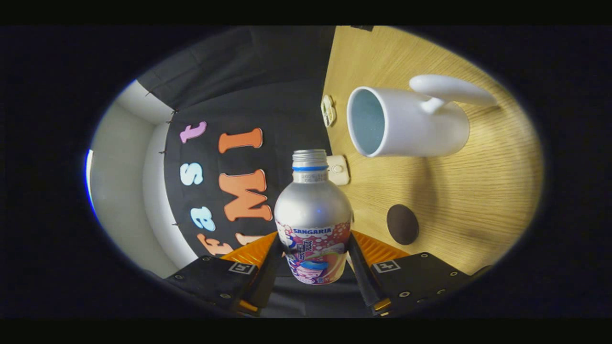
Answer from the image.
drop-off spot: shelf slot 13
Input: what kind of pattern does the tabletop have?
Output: it has a light wood grain pattern with fine streaks.
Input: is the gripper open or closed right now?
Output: closed around something
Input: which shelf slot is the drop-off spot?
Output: the drop-off spot is shelf slot 13.
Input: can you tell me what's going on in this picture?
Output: a gripper is holding a silver metal bottle near a wooden surface with a white mug, a dark oval object and some colorful letters on a black background.
Input: Give me the range from the camera to the spot at pixel (x=335, y=261). Answer in inches.
Output: 4.3
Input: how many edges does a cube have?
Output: twelve edges
